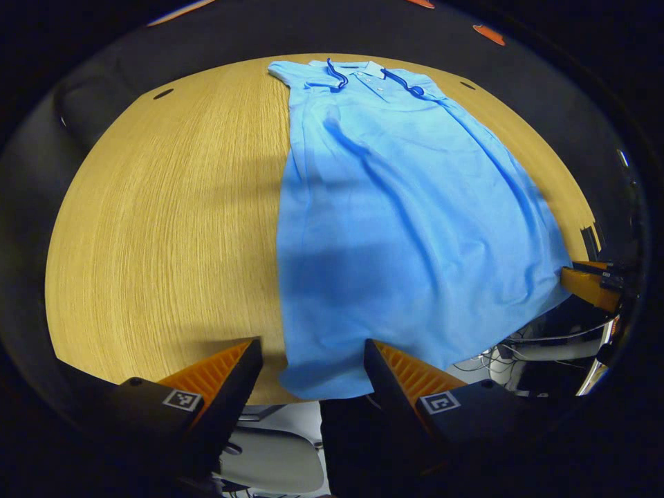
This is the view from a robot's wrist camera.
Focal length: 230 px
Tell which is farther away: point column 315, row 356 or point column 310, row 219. Point column 310, row 219 is more distant.
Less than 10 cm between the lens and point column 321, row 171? No.
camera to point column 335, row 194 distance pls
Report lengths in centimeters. It's 17.2 cm away.
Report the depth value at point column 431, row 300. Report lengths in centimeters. Around 14.5 cm.
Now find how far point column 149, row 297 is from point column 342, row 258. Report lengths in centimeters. I'd say 16.6 cm.
